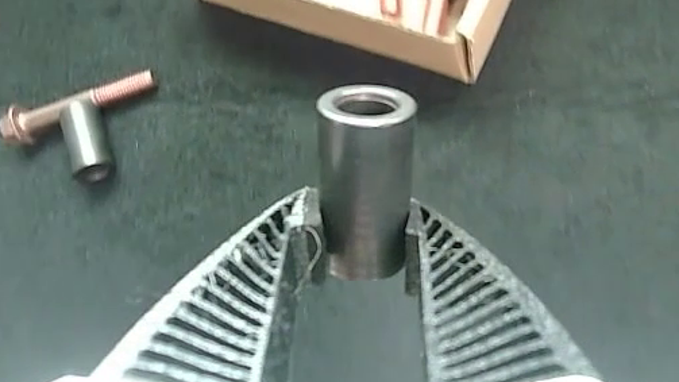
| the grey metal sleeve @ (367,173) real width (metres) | 0.018 |
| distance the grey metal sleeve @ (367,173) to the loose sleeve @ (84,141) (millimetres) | 212 |
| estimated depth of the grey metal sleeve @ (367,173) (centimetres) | 11.7 |
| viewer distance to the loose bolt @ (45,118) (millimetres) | 296 |
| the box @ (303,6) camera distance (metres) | 0.267 |
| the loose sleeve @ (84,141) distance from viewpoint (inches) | 11.1 |
